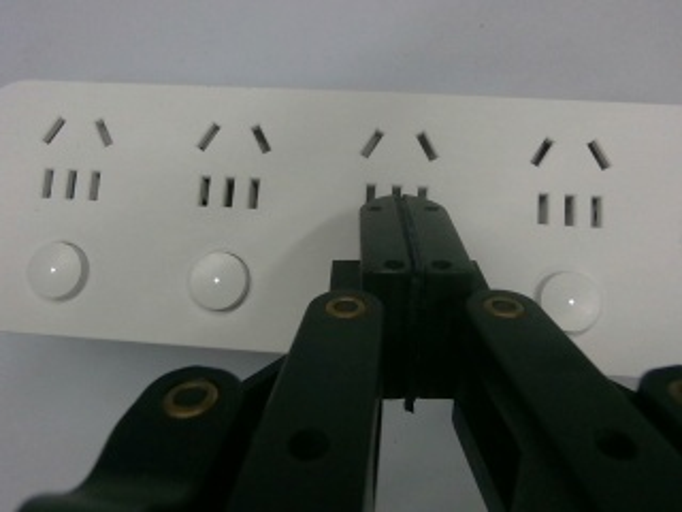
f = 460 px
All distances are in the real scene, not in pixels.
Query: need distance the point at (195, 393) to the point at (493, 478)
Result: around 4.6 centimeters
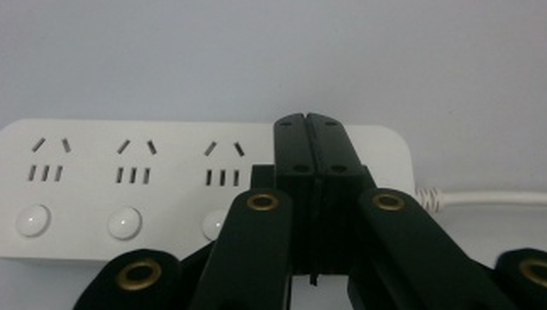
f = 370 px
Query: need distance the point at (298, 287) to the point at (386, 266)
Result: around 12.7 centimeters
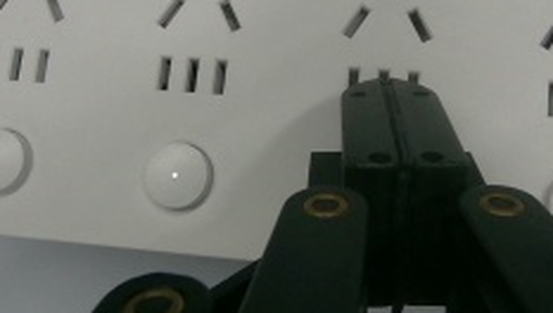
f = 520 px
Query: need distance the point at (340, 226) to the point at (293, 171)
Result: around 4.0 centimeters
